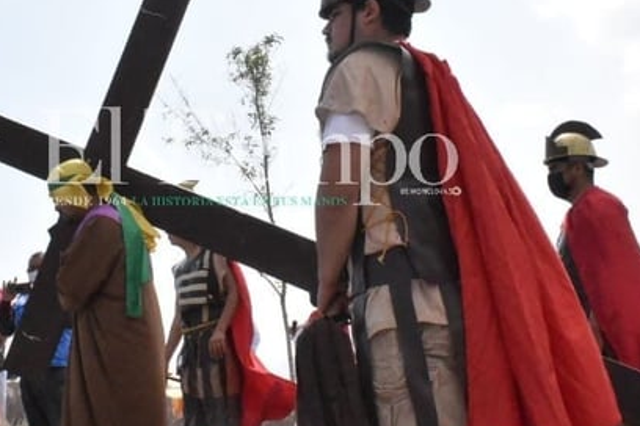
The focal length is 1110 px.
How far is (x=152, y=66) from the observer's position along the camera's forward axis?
15.5 ft

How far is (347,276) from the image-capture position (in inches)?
120

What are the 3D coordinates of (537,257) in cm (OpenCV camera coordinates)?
(57, 12, 296)

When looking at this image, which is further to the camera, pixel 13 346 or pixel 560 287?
pixel 13 346

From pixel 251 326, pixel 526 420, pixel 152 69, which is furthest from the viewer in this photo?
pixel 251 326

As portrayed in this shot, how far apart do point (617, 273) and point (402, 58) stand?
2.59 m

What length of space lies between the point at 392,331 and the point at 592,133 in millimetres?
3038

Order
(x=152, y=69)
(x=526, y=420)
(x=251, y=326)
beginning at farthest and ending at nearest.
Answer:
(x=251, y=326) → (x=152, y=69) → (x=526, y=420)

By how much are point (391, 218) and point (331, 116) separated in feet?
1.01

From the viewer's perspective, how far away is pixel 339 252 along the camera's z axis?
291 centimetres

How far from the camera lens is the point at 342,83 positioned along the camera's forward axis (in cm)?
292

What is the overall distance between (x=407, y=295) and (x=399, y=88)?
0.56 m

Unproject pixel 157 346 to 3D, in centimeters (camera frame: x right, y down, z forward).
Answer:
(-75, 61, 509)

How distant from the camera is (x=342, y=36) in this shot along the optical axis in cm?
315

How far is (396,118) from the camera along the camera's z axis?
2.94 metres

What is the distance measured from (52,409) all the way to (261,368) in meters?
1.64

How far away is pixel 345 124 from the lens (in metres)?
2.89

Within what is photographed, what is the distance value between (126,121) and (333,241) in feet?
6.78

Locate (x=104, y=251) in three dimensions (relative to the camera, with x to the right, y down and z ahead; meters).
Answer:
(-0.97, 0.17, 4.93)

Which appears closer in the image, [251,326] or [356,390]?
[356,390]

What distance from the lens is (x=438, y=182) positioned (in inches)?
116

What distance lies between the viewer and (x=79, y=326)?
5056 millimetres
